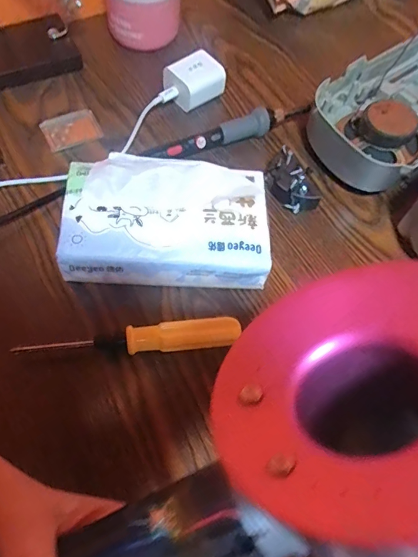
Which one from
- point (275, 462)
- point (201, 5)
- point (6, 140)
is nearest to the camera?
point (275, 462)

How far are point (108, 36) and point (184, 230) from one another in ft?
0.910

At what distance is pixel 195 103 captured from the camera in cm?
40.9

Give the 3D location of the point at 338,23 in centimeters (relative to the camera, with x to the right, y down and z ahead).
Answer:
(13.5, -26.3, 51.6)

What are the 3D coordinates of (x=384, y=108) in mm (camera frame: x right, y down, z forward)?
(136, -127, 369)

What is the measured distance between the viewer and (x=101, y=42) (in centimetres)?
44.8

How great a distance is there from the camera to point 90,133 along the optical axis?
0.388 metres

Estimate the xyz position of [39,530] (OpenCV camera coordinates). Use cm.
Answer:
(-6.4, 9.5, 12.8)

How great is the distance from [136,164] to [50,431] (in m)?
0.214

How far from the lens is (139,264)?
0.285m

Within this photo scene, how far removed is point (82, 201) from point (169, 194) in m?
0.063

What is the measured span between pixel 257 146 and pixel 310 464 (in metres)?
0.357

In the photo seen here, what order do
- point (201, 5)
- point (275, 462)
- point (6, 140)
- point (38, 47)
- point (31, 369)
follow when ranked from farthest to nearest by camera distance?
point (201, 5)
point (38, 47)
point (6, 140)
point (31, 369)
point (275, 462)

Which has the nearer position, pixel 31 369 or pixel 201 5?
pixel 31 369

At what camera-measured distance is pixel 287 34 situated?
0.495m

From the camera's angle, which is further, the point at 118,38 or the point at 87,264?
the point at 118,38

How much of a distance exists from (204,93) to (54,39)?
6.09 inches

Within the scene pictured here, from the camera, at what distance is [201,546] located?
0.358 feet

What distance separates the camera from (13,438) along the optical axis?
9.49 inches

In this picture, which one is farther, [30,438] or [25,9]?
[25,9]

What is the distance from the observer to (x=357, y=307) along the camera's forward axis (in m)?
0.120

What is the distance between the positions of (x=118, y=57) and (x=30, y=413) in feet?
1.183

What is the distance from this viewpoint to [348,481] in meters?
0.086
